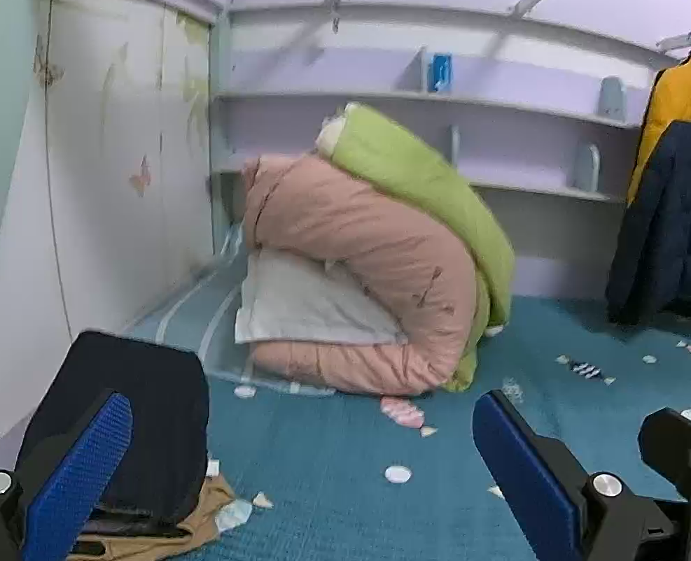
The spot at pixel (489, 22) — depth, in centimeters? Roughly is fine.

111 cm

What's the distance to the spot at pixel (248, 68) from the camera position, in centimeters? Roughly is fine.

124 cm

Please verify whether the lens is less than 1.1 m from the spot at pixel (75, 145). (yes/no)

yes

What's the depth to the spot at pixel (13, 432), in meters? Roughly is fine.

0.54 m

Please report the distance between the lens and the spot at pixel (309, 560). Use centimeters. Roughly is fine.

49 cm

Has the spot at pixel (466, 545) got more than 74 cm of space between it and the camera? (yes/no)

no

